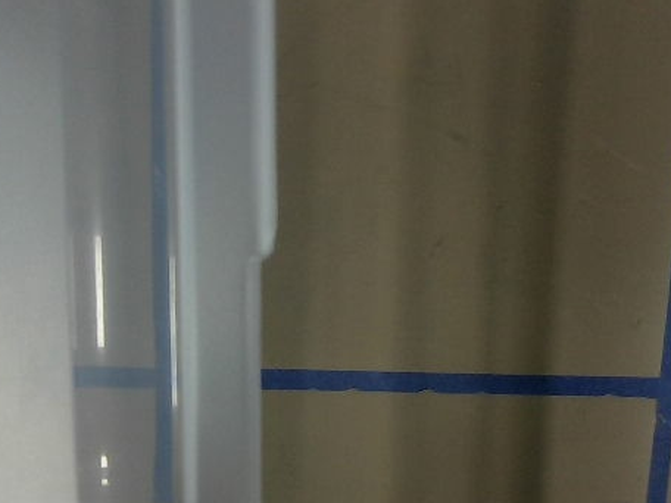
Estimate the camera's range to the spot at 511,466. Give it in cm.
32.6 centimetres
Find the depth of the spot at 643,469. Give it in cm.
32.8 centimetres
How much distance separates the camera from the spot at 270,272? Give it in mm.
312 millimetres
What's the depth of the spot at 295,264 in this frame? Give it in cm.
31.2 centimetres
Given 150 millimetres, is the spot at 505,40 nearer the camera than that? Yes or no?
No
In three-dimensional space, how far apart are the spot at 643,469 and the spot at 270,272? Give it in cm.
20.4 centimetres
